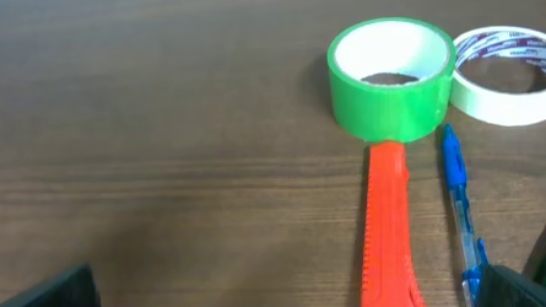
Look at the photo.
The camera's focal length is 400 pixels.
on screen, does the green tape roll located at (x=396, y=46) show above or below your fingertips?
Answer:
above
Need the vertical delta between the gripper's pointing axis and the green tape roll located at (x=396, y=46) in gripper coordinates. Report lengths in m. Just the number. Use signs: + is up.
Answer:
0.005
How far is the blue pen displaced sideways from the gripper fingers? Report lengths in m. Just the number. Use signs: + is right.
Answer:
0.101
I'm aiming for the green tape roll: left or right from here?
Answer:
right
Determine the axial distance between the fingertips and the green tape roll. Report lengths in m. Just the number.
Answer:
0.252
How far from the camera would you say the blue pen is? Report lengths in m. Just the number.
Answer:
0.221
